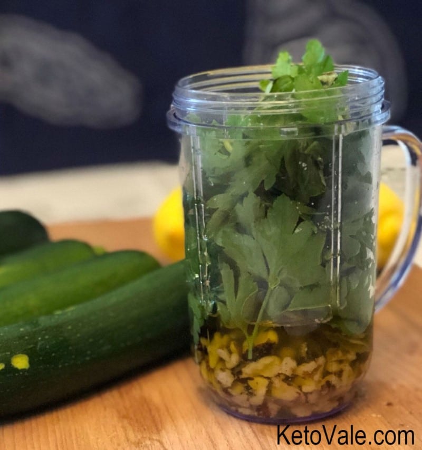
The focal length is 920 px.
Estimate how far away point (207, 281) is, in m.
0.388
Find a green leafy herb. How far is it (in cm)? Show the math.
Location: (285, 213)
Edge pixels: (250, 356), (308, 42)
Span in pixels = √((308 - 250)² + (356 - 42)²) = 319 px
Actual span ≈ 12.8 cm
Distance from the camera = focal length · actual span / span in pixels = 920 · 12.8 / 319 = 36.9 cm
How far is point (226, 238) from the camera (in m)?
0.370
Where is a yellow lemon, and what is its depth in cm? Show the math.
Location: (388, 222)
Edge pixels: (382, 267), (390, 189)
Span in pixels = √((390 - 382)² + (267 - 189)²) = 78 px
Actual span ≈ 4.4 cm
Distance from the camera = focal length · actual span / span in pixels = 920 · 4.4 / 78 = 51.9 cm
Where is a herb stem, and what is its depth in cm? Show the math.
Location: (257, 323)
Edge pixels: (248, 358), (269, 286)
Span in pixels = √((269 - 248)² + (358 - 286)²) = 75 px
Actual span ≈ 3.1 cm
Distance from the camera = focal length · actual span / span in pixels = 920 · 3.1 / 75 = 38.0 cm
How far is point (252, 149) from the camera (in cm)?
35.7
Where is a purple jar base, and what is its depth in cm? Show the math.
Location: (284, 420)
Edge pixels: (220, 408), (349, 405)
Span in pixels = √((349 - 220)² + (408 - 405)²) = 129 px
Actual span ≈ 5.5 cm
Distance from the camera = focal length · actual span / span in pixels = 920 · 5.5 / 129 = 39.2 cm
